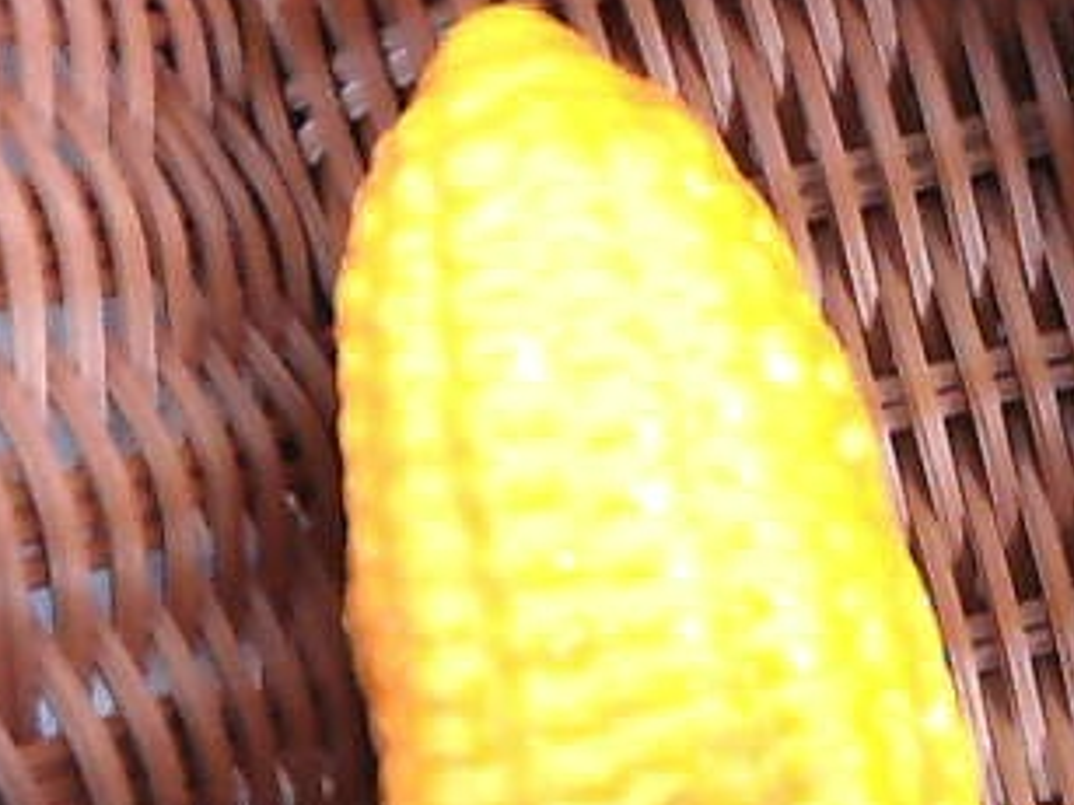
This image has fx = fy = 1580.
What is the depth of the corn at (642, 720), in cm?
11.7
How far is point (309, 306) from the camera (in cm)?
14.9
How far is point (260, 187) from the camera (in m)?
0.148
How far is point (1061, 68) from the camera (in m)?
0.150
